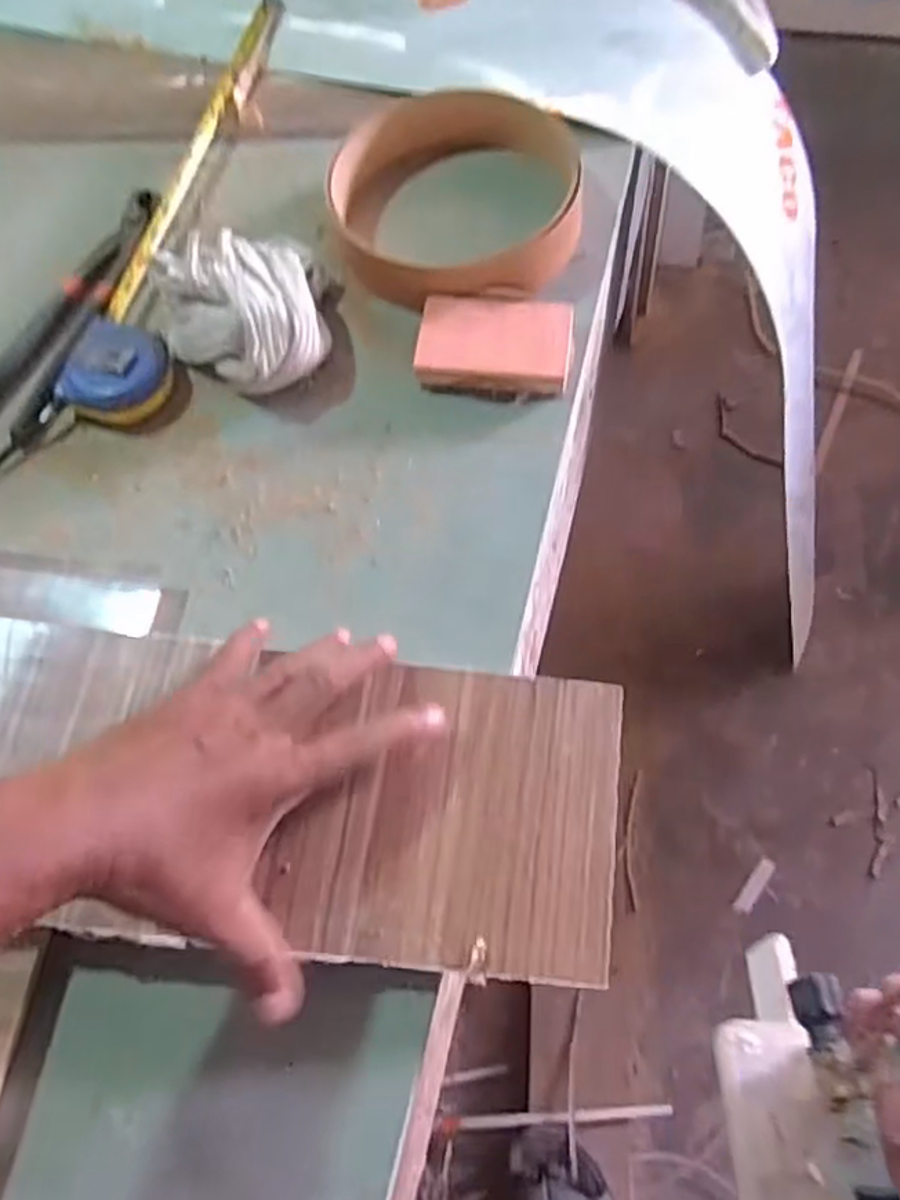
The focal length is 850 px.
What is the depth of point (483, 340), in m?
0.555
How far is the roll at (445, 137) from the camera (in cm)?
61.1
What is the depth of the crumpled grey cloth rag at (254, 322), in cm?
57.2
